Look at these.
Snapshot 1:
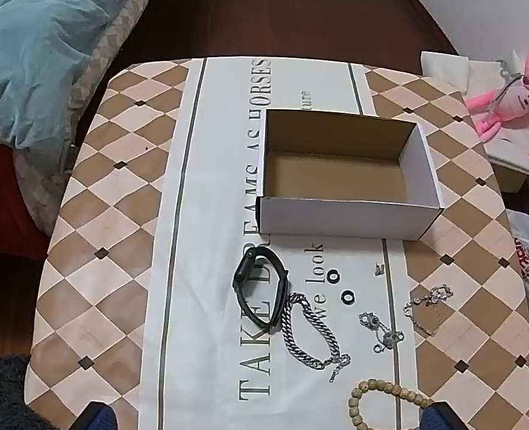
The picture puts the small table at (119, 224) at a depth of 16 in.
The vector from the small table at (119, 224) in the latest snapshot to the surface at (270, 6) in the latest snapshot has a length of 60 in.
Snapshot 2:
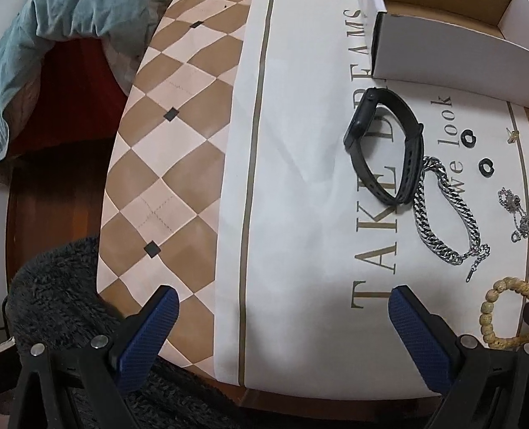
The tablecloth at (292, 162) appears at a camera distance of 7 in.
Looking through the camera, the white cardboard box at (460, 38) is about 4 in away.
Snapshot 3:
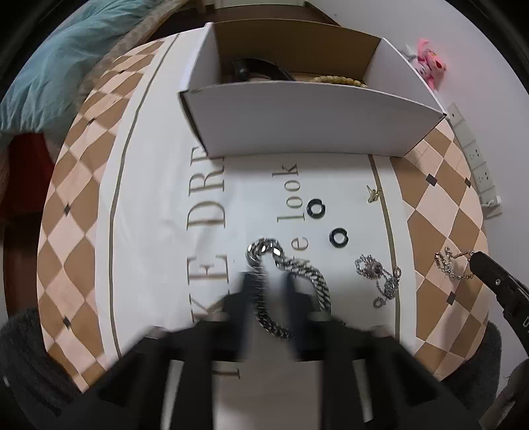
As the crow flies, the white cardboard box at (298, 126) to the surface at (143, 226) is 5 in.
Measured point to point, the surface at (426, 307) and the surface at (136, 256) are 10 in apart.
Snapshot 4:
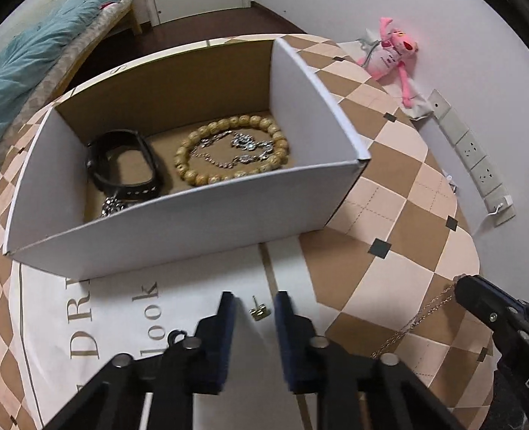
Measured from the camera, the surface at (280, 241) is 6 in away.
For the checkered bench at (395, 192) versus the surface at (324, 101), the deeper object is the checkered bench at (395, 192).
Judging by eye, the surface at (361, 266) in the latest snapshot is 5 in from the camera.
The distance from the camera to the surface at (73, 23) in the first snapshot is 20 in.
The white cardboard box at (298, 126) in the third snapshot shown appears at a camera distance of 5 in.
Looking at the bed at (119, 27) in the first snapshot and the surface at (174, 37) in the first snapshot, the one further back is the surface at (174, 37) in the first snapshot.
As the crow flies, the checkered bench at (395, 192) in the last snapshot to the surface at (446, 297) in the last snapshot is 4 in.
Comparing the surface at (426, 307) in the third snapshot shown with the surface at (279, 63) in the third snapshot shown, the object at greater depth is the surface at (279, 63) in the third snapshot shown.
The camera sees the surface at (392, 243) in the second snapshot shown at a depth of 6 in.
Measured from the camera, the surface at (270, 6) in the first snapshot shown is 60 in away.
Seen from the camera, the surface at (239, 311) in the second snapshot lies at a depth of 7 in.
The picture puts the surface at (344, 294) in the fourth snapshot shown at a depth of 5 in.
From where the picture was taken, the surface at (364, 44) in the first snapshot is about 55 in away.
